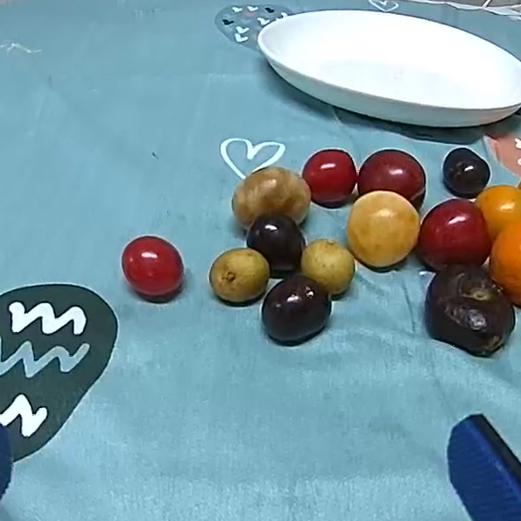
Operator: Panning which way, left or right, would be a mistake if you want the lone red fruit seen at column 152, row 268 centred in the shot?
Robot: right
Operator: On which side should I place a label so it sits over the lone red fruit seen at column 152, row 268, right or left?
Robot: left
